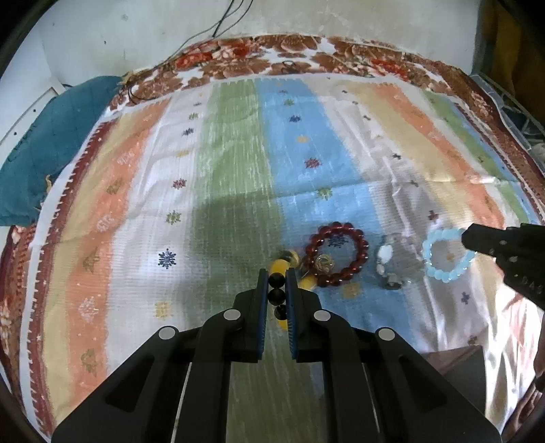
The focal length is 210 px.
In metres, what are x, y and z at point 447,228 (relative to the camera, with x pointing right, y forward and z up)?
(0.230, 0.212, -0.004)

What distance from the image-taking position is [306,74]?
0.459m

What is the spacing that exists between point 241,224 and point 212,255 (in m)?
0.048

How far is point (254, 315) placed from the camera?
7.9 cm

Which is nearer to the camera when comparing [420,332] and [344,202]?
[420,332]

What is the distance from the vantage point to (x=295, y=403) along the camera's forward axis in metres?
0.132

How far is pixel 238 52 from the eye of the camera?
530 millimetres

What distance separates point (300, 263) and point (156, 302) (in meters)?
0.155

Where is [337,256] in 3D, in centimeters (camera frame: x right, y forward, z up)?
(6.3, 21.0, -3.2)

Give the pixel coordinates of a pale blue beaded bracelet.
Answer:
(446, 256)

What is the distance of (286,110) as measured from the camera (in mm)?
346

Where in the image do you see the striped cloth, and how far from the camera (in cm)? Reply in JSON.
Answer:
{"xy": [238, 153], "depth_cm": 28.9}

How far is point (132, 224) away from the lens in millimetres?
229

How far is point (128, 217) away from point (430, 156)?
0.491m

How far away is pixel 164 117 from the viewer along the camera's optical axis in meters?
0.363

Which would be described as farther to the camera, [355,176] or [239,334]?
[355,176]

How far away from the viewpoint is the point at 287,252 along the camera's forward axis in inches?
8.37

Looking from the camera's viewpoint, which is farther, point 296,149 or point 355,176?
point 296,149

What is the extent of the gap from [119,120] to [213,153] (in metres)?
0.402
